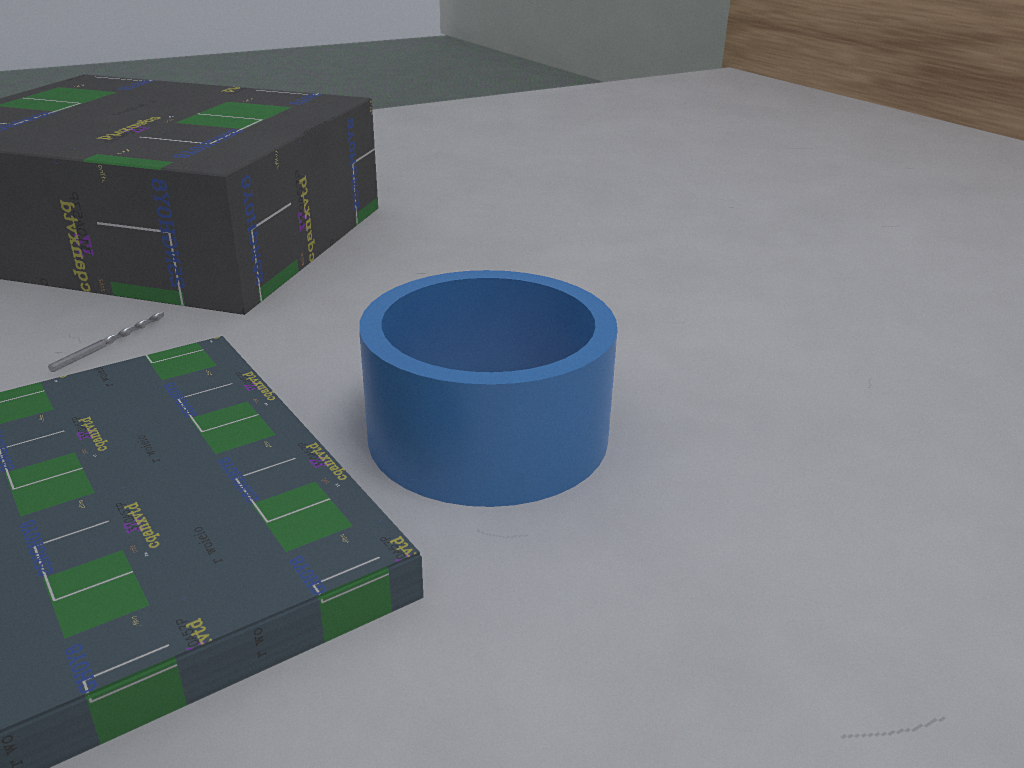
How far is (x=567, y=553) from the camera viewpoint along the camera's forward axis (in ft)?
0.936

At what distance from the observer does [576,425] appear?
30.2cm

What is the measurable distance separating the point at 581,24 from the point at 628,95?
3.560 m

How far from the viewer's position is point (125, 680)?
0.218 meters

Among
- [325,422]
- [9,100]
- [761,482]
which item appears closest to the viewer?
[761,482]

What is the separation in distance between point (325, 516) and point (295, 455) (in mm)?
36

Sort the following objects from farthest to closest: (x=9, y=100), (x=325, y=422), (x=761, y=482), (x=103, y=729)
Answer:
(x=9, y=100), (x=325, y=422), (x=761, y=482), (x=103, y=729)

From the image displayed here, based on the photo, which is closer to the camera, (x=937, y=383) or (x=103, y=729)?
(x=103, y=729)

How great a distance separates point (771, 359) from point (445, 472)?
0.175m

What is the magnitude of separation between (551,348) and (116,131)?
263 mm

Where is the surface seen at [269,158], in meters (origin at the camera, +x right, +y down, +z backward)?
(-0.116, -0.108, -0.430)

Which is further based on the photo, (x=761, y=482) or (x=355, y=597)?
(x=761, y=482)

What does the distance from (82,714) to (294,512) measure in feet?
0.263

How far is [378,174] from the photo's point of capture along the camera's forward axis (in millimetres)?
629

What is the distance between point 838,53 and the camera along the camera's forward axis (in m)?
0.865

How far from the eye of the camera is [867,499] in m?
0.312

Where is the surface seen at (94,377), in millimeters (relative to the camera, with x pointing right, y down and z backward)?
(-159, -2, -343)

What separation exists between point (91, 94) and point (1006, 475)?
512 millimetres

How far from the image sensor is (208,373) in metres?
0.347

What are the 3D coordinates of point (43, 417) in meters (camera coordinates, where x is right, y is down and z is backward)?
(-0.166, 0.012, -0.318)

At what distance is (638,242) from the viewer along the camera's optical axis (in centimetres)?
52.3

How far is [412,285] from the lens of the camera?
34.6 centimetres
